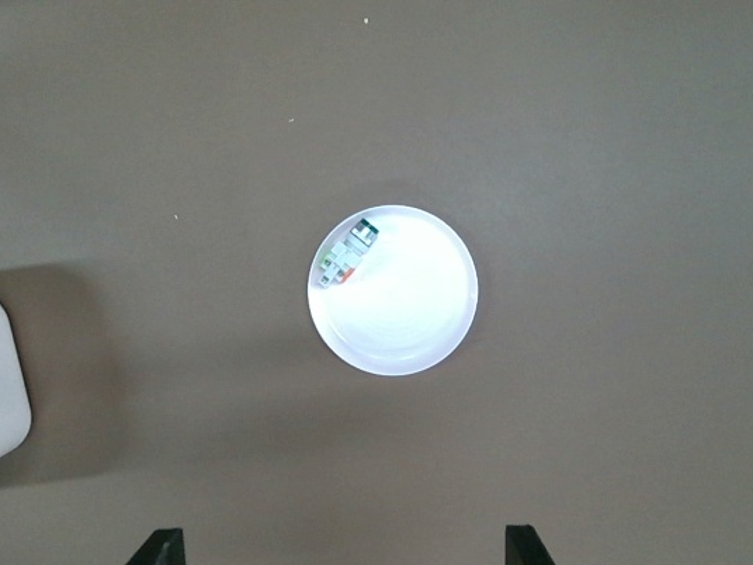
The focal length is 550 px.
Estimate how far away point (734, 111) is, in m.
0.561
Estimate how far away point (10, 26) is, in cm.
58.9
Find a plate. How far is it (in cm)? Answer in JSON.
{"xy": [398, 316], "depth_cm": 60.8}
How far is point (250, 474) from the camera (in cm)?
64.8
